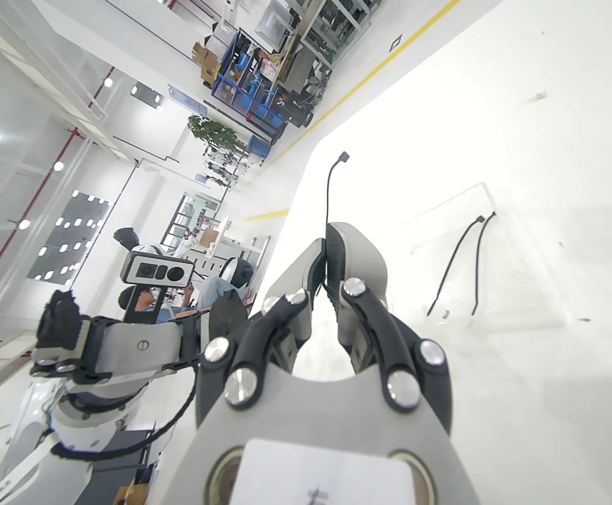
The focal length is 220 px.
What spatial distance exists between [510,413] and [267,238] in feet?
9.706

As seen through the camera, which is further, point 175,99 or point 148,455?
point 175,99

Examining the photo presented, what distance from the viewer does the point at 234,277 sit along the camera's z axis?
2795mm

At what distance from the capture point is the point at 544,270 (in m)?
0.140

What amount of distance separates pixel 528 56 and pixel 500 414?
1.011 ft

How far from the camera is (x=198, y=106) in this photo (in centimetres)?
442.8

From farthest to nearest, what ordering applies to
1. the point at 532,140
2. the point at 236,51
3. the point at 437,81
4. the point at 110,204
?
the point at 110,204 → the point at 236,51 → the point at 437,81 → the point at 532,140

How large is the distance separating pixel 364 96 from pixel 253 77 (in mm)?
2975

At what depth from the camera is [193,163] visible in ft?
18.431

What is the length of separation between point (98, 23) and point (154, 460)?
6612mm

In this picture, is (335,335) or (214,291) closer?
(335,335)

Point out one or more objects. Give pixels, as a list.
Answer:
- thin black zip tie (328, 191)

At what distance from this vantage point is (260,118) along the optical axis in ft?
14.698

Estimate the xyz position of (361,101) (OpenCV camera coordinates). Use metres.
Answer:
(0.370, -1.331, 2.106)

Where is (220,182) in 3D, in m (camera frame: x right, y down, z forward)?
(-2.712, -1.386, 5.557)

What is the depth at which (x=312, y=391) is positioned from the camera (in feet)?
0.190

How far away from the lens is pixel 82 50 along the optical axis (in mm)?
4069

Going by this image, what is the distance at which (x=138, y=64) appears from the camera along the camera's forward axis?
12.383ft
